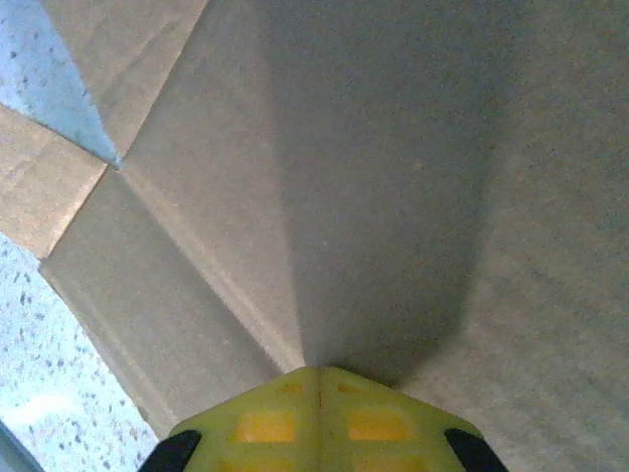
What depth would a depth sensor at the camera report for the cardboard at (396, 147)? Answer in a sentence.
The cardboard at (396, 147) is at a depth of 8.0 centimetres.

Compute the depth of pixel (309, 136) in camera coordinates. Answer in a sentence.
From the viewpoint of this photo, pixel (309, 136) is 8.9 centimetres away.

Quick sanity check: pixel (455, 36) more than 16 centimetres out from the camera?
no

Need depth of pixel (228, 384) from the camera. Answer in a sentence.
From where the picture was taken, pixel (228, 384) is about 11.1 centimetres away.

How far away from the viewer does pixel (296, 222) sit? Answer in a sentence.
As far as I can tell, pixel (296, 222) is 9.3 centimetres from the camera.

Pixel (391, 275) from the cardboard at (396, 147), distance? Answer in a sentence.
Between pixel (391, 275) and the cardboard at (396, 147), the distance is 2.7 centimetres.

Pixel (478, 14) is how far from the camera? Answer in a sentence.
From the lens, pixel (478, 14) is about 7.1 centimetres away.

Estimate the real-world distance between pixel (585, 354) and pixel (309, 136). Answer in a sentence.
The estimated distance from pixel (309, 136) to pixel (585, 354) is 6.9 centimetres.

